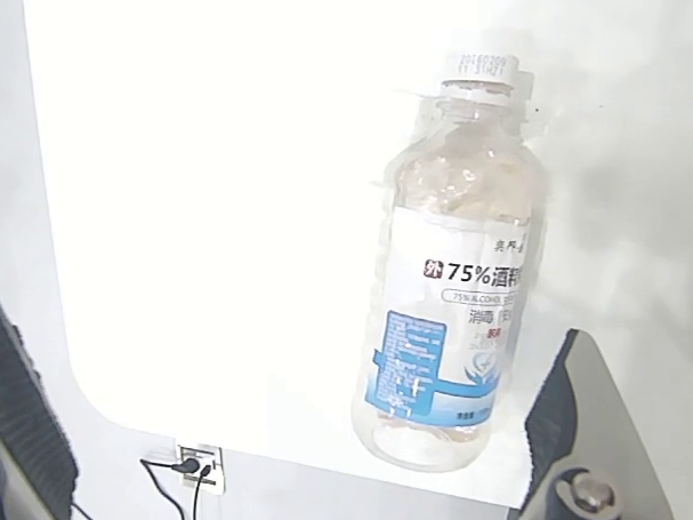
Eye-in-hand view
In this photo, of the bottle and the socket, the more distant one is the socket.
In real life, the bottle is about 7.0 in long.
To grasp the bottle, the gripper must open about 2.3 in.
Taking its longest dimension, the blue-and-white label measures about 3.4 in.
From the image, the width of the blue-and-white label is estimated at 2.1 in.
